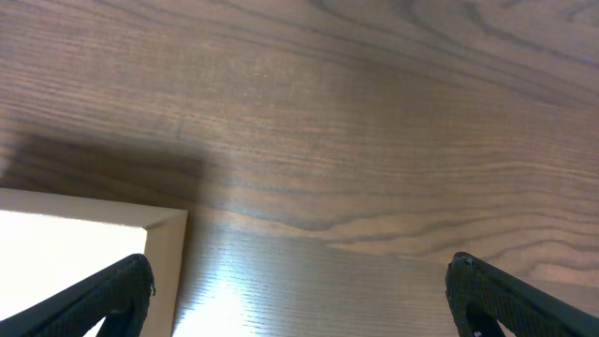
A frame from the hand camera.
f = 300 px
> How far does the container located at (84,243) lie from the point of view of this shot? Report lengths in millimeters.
199 mm from the camera.
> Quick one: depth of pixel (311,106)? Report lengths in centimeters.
31.7 cm or so.
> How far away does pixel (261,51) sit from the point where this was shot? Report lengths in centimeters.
Around 31.7 cm.
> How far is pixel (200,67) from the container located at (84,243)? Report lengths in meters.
The distance is about 0.195 m.
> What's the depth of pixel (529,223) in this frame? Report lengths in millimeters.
It's 325 mm away.
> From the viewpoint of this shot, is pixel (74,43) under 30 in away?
Yes
